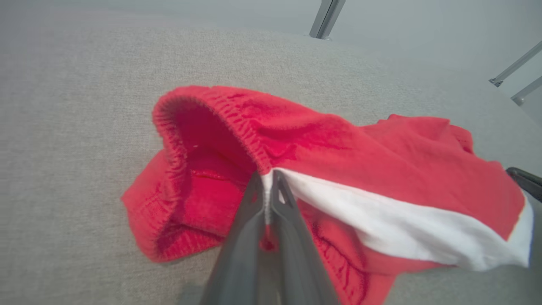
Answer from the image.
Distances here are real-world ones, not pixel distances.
[INFO] the spot at pixel (x=146, y=50) to the spot at pixel (x=140, y=283) straight line: 21 centimeters
[INFO] farther item, the spot at pixel (x=79, y=242) vs the spot at pixel (x=146, y=50): The spot at pixel (x=146, y=50)
[INFO] distance from the spot at pixel (x=436, y=15) to the spot at pixel (x=79, y=242): 96 centimeters
[INFO] the spot at pixel (x=436, y=15) distance from viewpoint: 63 centimeters
[INFO] nearer to lens (the spot at pixel (x=73, y=72) / the spot at pixel (x=185, y=44)): The spot at pixel (x=73, y=72)
[INFO] depth at the spot at pixel (x=131, y=278): 10 centimeters
[INFO] 3D dist the spot at pixel (x=185, y=44) to the spot at pixel (x=73, y=72): 11 centimeters
[INFO] the spot at pixel (x=140, y=283) camera depth: 10 centimeters
